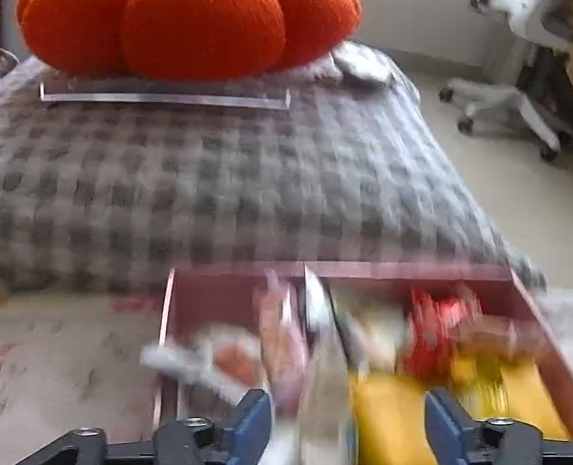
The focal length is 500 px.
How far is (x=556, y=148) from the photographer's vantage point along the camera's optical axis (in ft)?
5.030

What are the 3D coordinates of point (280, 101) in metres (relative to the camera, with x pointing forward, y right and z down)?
(0.442, -0.007, -0.119)

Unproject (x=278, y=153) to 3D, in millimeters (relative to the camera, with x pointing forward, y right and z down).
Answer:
(392, -7, -62)

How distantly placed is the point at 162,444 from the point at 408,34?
2305 millimetres

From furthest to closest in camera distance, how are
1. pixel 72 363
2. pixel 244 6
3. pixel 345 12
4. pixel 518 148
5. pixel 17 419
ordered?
pixel 518 148 → pixel 345 12 → pixel 244 6 → pixel 72 363 → pixel 17 419

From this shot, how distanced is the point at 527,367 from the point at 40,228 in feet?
1.115

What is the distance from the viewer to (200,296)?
1.043 feet

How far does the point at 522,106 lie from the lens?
1.660 m

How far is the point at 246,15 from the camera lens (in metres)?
0.379

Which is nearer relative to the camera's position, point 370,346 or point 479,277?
point 370,346

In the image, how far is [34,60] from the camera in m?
0.555

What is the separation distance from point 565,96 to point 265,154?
171.4 centimetres

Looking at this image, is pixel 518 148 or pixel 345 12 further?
pixel 518 148

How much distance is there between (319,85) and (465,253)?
28.4 centimetres

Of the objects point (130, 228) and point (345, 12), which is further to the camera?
point (345, 12)

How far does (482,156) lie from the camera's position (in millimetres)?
1481

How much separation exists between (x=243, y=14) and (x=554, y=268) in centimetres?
96.1

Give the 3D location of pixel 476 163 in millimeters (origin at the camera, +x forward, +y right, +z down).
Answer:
(1426, 568, -218)

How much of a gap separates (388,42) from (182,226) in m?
2.048

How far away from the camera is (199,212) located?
34.6cm

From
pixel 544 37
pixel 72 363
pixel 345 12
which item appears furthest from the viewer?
pixel 544 37

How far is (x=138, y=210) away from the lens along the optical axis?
339 mm

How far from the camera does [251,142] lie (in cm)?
40.1
